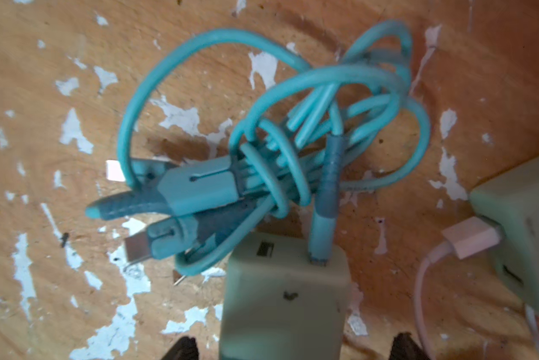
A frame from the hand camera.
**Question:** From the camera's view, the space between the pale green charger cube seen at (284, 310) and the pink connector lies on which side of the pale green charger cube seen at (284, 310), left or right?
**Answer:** right

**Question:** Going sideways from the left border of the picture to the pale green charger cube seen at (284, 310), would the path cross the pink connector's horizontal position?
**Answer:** no

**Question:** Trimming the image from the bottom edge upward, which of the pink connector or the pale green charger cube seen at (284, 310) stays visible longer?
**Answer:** the pink connector

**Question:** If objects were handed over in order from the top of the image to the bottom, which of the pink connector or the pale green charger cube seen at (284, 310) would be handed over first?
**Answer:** the pink connector

